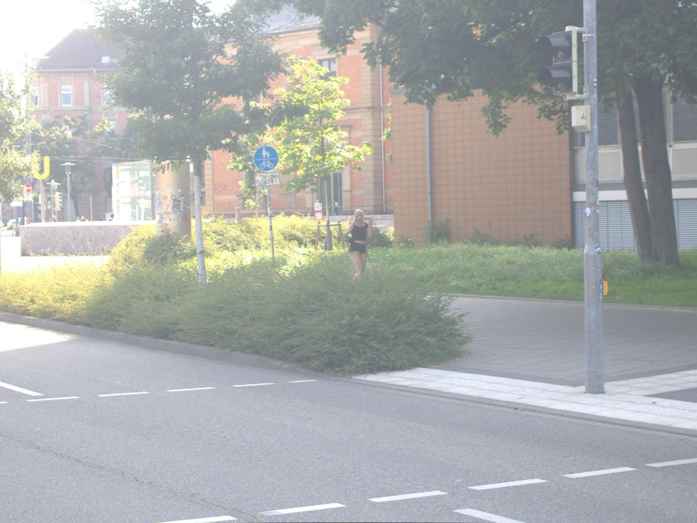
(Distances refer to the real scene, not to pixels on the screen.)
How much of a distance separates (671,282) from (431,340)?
8.94 metres

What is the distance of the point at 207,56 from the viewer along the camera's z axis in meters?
20.1

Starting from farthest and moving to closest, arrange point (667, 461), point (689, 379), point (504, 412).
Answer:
point (689, 379) > point (504, 412) > point (667, 461)

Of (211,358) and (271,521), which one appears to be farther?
(211,358)

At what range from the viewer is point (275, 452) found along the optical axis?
1050cm

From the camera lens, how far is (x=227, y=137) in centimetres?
1943

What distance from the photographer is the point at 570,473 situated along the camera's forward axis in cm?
949

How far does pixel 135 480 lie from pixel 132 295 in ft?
41.0

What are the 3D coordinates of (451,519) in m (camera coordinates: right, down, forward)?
(0.56, 1.38, 8.04)

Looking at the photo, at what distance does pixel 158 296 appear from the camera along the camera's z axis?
69.9 ft

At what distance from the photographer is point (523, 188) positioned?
134 feet

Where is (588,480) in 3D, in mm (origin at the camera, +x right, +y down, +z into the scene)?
(1469, 1329, 9150)

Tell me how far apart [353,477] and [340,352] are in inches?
241

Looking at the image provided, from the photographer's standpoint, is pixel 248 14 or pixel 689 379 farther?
pixel 248 14

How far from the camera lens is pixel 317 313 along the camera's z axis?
16.9 m

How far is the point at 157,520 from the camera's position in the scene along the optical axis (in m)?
8.02

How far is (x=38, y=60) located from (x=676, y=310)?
16284mm

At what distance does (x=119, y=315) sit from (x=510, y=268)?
9.19 meters

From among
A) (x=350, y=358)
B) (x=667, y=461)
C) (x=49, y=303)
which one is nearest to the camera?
(x=667, y=461)

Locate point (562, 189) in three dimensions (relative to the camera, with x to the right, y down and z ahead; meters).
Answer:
(5.73, -1.91, 39.91)

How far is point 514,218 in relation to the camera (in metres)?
41.1

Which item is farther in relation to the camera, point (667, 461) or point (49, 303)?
point (49, 303)

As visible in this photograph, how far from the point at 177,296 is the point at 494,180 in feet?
70.1
